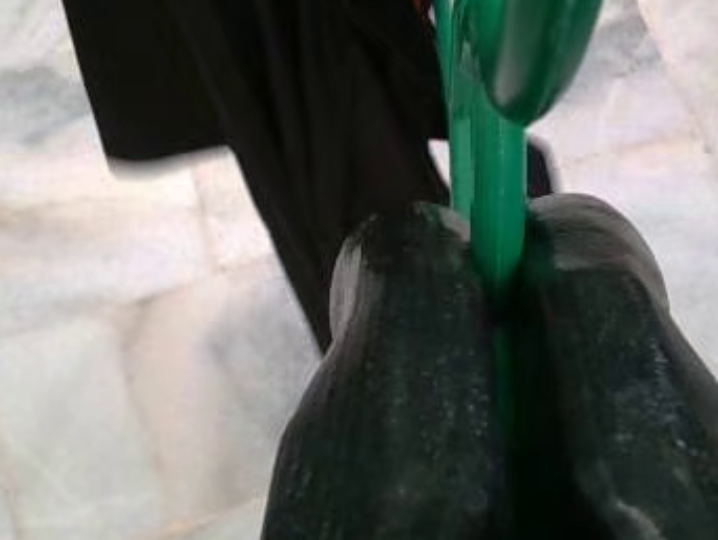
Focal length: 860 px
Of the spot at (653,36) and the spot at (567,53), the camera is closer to the spot at (567,53).
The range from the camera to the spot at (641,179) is 0.97 meters.
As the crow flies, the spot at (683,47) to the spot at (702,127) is 0.12 meters.
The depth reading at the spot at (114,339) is 0.95 meters.
